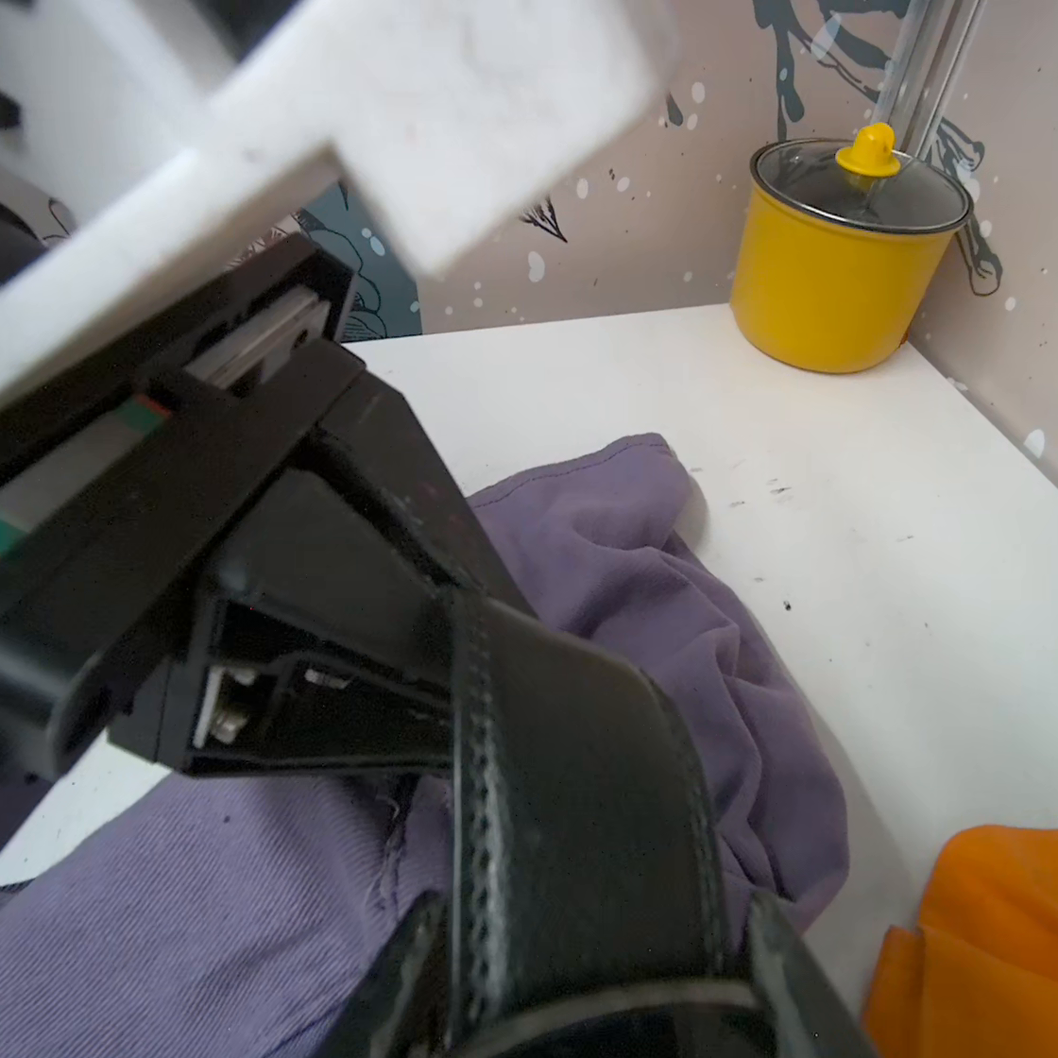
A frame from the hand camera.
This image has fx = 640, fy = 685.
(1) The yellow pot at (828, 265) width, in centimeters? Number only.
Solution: 16.0
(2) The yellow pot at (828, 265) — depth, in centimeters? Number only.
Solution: 48.1
